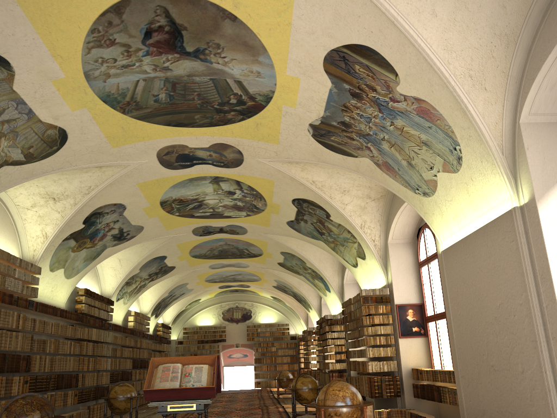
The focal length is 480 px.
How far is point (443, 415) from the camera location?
1337cm

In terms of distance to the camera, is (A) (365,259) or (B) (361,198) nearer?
(B) (361,198)

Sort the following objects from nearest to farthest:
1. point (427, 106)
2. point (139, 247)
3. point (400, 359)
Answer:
point (427, 106) → point (400, 359) → point (139, 247)

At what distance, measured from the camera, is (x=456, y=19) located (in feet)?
23.2

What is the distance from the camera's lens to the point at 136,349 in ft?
84.9

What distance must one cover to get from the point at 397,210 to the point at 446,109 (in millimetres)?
6226

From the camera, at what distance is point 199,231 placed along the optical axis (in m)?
21.1

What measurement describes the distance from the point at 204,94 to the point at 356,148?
11.9 ft

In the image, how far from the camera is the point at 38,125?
1024 cm

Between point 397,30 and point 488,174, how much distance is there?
2.84m

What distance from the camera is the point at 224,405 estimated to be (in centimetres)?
2248

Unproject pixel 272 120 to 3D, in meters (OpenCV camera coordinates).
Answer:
(-0.15, -2.31, 11.37)

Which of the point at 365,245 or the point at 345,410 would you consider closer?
the point at 345,410

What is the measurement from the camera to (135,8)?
26.1 ft

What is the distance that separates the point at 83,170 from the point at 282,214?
7383mm

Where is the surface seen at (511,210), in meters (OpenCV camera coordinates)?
(3.73, -0.13, 7.72)

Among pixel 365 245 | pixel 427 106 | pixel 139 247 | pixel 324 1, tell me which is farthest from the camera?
pixel 139 247

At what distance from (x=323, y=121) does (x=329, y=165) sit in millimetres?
1996

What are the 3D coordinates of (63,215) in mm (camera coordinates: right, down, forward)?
(-6397, -101, 14341)

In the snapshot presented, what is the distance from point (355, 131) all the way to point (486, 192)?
3.19m

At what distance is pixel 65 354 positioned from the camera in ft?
54.6

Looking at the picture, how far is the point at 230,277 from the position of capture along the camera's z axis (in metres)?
32.6
